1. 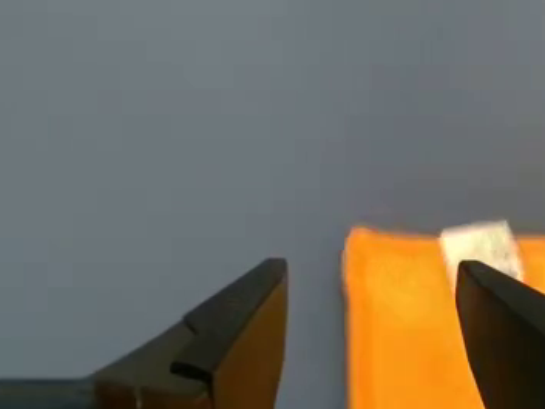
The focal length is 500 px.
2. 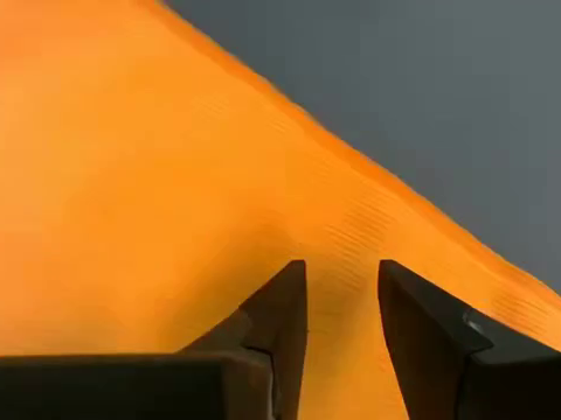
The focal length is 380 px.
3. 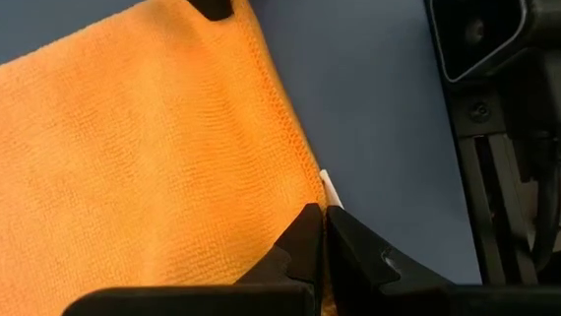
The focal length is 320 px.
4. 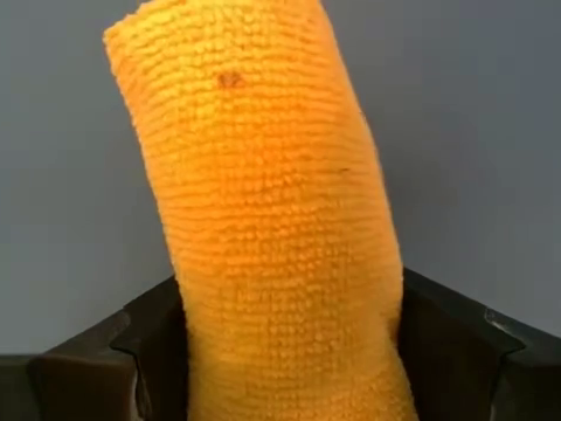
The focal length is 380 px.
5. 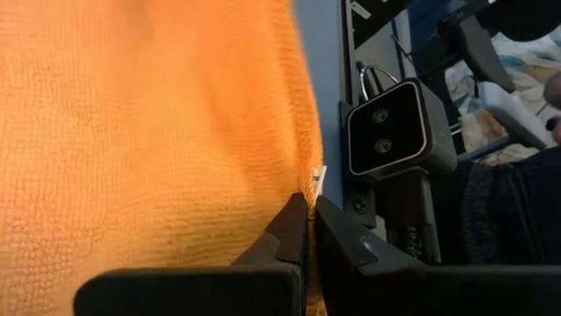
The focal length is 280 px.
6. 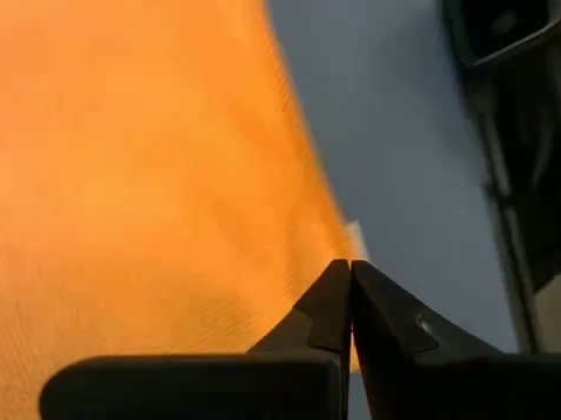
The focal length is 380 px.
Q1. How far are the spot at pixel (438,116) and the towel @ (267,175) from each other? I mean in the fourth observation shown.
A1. 6 cm

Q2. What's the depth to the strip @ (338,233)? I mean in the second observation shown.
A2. 13 cm

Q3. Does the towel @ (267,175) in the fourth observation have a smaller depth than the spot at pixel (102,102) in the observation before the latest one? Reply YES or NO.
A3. YES

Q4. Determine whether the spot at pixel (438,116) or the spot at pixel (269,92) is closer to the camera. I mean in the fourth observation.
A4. the spot at pixel (269,92)

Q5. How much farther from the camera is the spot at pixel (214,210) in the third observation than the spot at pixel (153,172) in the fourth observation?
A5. 5 cm

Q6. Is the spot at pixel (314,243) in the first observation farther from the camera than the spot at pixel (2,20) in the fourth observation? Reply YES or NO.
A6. YES

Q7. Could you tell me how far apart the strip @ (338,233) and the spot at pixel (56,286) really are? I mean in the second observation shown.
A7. 9 cm

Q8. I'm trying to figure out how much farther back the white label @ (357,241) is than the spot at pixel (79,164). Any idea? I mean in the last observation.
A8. 4 cm

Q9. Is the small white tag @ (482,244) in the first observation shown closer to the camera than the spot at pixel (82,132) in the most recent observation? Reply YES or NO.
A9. NO

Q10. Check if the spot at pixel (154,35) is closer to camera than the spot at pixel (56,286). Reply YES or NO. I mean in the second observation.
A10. NO

